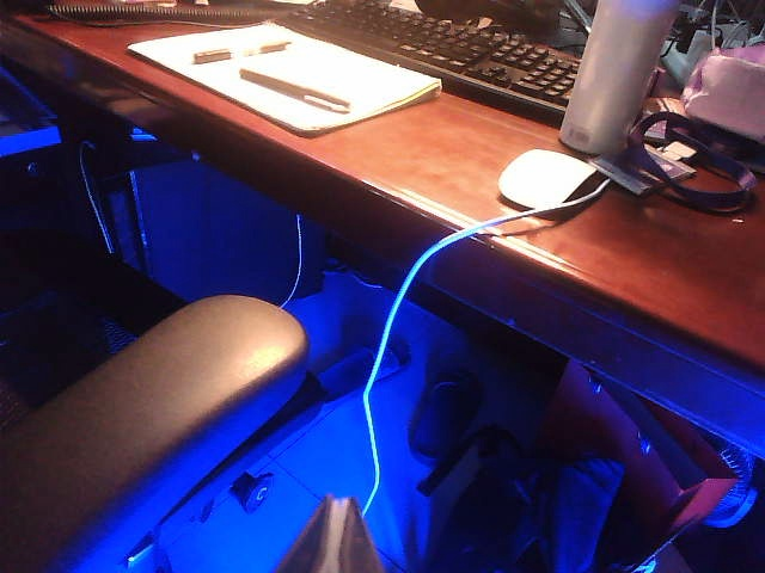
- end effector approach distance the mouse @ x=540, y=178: 38.2 centimetres.
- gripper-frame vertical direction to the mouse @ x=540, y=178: Down.
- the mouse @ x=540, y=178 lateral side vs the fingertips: Right.
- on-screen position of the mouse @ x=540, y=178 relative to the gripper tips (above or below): Above.
